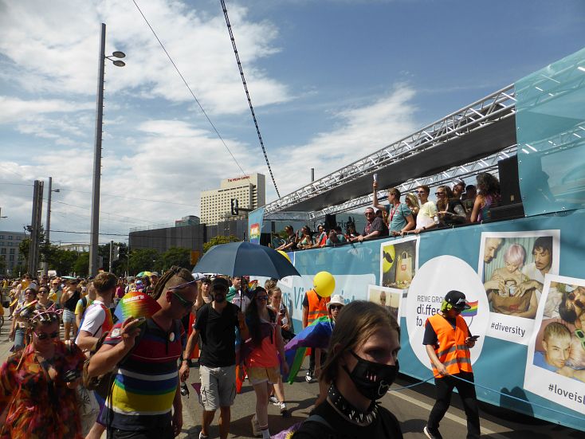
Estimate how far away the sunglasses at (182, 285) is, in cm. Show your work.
Endpoints: (167, 289), (197, 282)
Physical size ≈ 15.2 cm
Size in pixels = √((197 - 167)² + (289 - 282)²) = 31 px
Focal length ≈ 410 px
Distance from the camera = focal length × physical size / size in pixels = 410 × 15.2 / 31 = 201.0 cm
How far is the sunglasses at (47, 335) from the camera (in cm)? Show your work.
Endpoints: (36, 336), (58, 334)
Physical size ≈ 14.1 cm
Size in pixels = √((58 - 36)² + (336 - 334)²) = 22 px
Distance from the camera = focal length × physical size / size in pixels = 410 × 14.1 / 22 = 262.8 cm
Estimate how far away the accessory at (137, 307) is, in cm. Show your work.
Endpoints: (115, 315), (160, 306)
Physical size ≈ 23.3 cm
Size in pixels = √((160 - 115)² + (315 - 306)²) = 46 px
Distance from the camera = focal length × physical size / size in pixels = 410 × 23.3 / 46 = 207.7 cm
